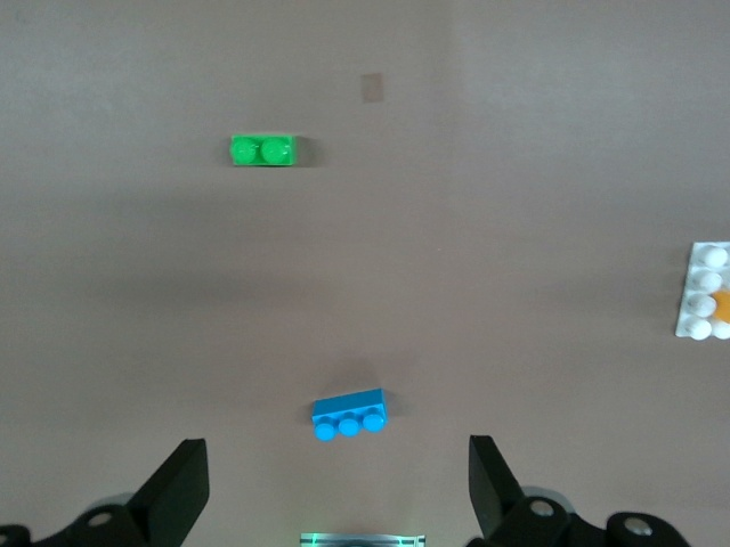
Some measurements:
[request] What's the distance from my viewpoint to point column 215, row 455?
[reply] 0.642 m.
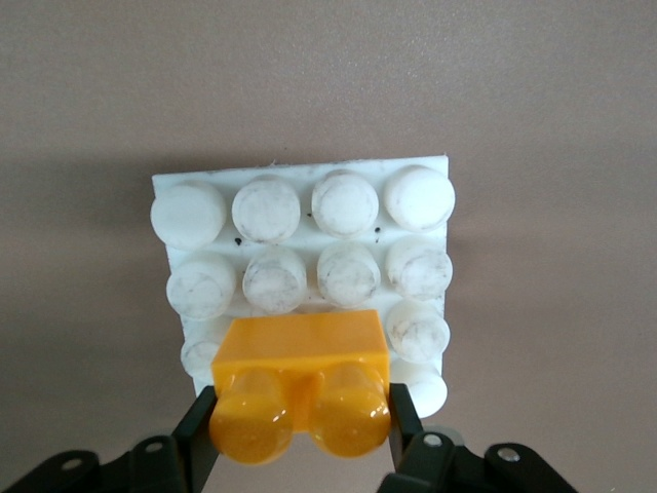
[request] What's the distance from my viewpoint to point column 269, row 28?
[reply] 0.155 m.
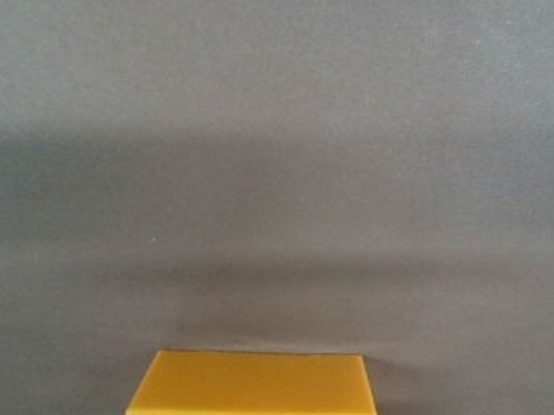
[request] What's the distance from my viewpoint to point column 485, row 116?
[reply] 0.160 m.
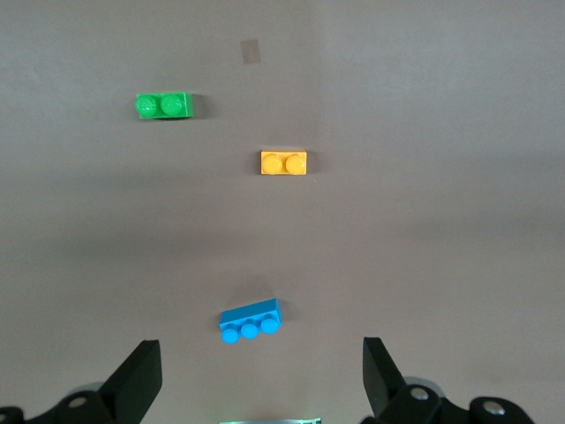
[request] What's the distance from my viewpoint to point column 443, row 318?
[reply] 0.599 m.
